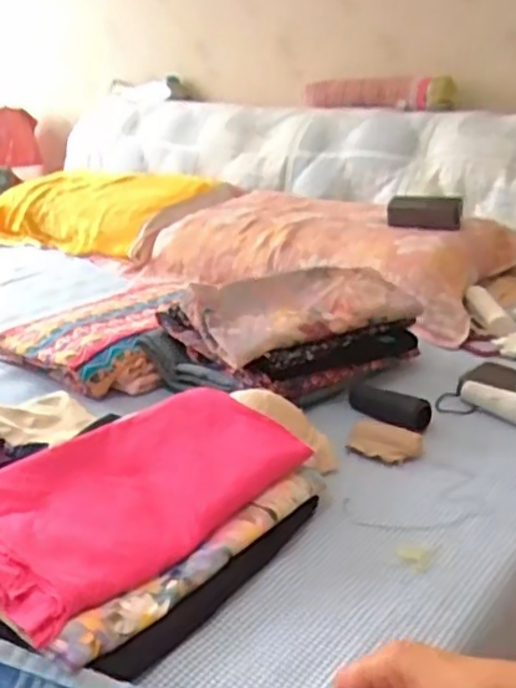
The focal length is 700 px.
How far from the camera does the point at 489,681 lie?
1.394ft

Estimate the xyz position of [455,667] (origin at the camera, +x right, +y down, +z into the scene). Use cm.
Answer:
(12.1, 19.9, 43.6)

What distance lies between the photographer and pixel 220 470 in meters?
0.674

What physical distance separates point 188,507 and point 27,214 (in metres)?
1.236

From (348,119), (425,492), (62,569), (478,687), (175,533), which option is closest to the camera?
(478,687)

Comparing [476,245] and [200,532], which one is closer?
[200,532]

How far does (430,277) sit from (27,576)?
0.801 metres

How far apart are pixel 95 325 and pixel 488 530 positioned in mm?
606

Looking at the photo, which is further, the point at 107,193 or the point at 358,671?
the point at 107,193

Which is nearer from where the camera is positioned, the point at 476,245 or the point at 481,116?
the point at 476,245

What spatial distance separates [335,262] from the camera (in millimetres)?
1237

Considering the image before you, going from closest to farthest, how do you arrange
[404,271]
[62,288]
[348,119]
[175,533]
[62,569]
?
[62,569] → [175,533] → [404,271] → [62,288] → [348,119]

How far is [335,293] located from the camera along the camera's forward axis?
959 mm

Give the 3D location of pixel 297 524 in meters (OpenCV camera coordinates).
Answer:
(0.037, 0.171, 0.667)

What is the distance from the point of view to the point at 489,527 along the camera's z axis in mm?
692

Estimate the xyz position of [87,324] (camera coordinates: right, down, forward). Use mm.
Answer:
(-246, -28, 1012)

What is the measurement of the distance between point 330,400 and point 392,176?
757 millimetres

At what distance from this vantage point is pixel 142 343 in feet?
3.151

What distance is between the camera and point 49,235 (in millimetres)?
1700

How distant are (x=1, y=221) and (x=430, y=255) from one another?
1.109 meters

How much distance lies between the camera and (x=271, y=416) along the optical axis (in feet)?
2.415

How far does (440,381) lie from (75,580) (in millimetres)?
639

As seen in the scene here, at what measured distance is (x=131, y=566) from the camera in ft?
1.869
